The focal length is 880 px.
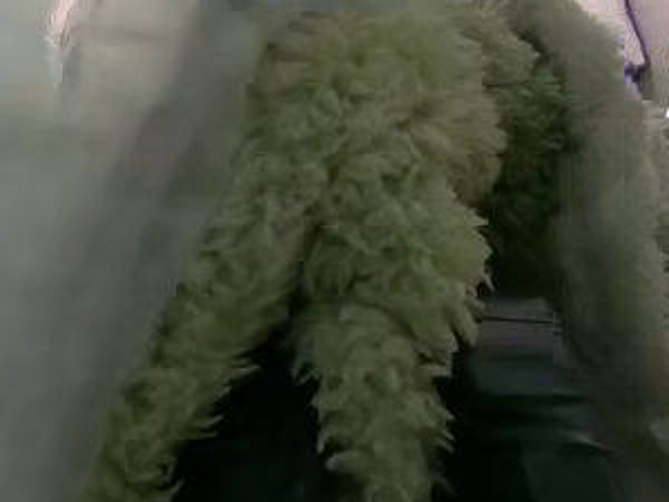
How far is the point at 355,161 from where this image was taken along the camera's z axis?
66 mm

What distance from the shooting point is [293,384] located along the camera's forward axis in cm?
6.3

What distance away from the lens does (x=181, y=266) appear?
0.067 m

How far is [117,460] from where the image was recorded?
62mm

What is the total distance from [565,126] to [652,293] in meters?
0.018

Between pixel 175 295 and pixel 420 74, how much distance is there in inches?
1.02

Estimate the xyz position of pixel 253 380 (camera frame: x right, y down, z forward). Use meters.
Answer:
(-0.006, 0.009, 0.064)

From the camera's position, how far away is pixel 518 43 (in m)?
0.085

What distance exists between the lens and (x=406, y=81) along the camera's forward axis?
69mm

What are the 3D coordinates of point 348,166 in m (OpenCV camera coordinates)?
(0.001, -0.006, 0.066)

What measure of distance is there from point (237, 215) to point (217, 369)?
0.011 metres

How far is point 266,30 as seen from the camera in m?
0.068

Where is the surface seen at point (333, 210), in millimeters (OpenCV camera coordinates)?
(0, -3, 65)

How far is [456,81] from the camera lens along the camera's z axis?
0.237ft

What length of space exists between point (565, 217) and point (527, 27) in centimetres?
1.9

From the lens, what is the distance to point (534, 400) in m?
0.064
